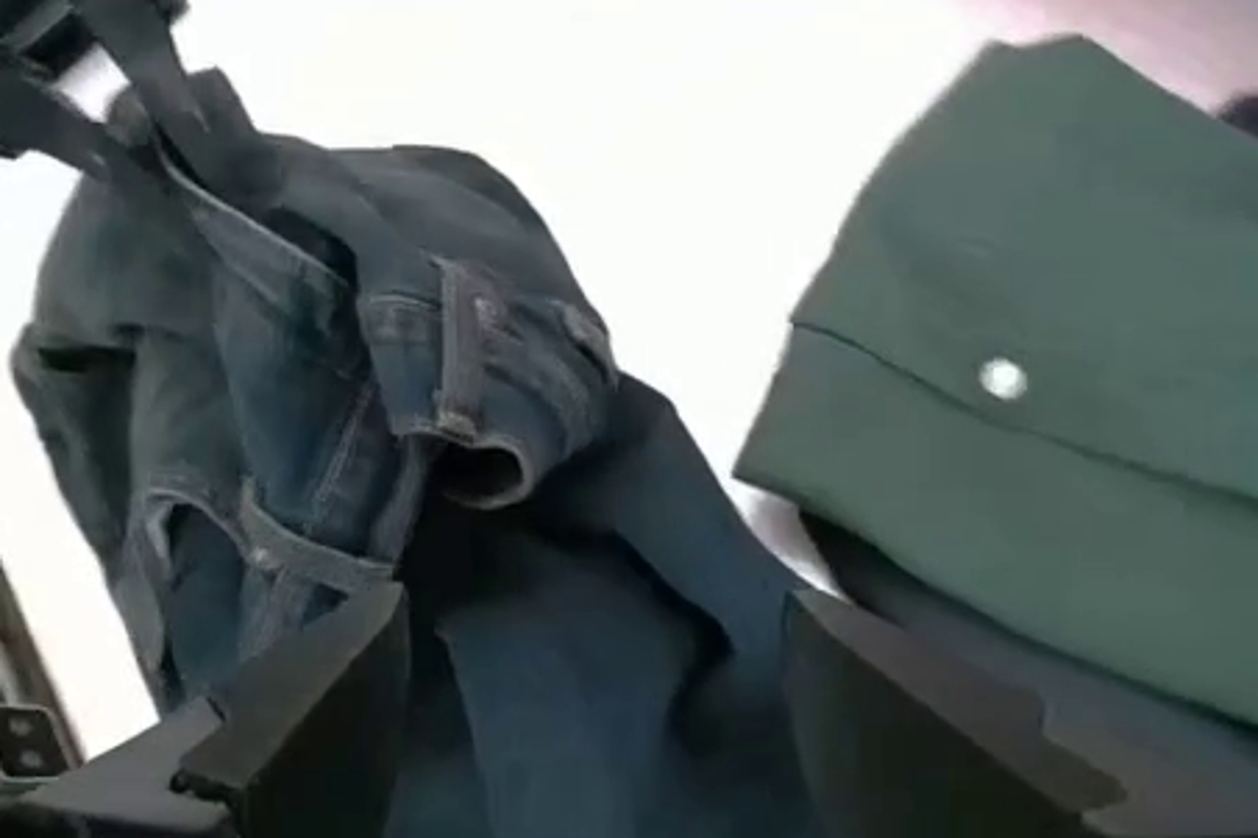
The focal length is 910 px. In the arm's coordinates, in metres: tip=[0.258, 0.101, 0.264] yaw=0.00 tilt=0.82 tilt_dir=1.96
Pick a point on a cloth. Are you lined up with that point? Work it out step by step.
Cloth: at (1075, 410)
Going straight down, the gripper lands at: (809, 767)
Offset right in the picture: about 0.098 m
Offset up in the picture: about 0.099 m
Picture right, in the arm's axes = (cos(yaw), sin(yaw)) = (cos(0.00), sin(0.00)) = (1.000, 0.000)
Picture up, in the arm's axes = (-sin(yaw), cos(yaw)) = (0.000, 1.000)
Move = offset right * picture right + offset up * picture up = 0.098 * (1.000, 0.000) + 0.099 * (0.000, 1.000) = (0.098, 0.099) m
New position = tip + move = (0.258, 0.101) + (0.098, 0.099) = (0.356, 0.200) m
Length of the move = sqrt(0.098^2 + 0.099^2) = 0.139 m
Lined up (within 0.02 m)? 0.139 >= 0.02, so no
